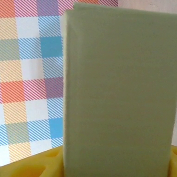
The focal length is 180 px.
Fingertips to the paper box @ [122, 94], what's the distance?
0.041 meters.
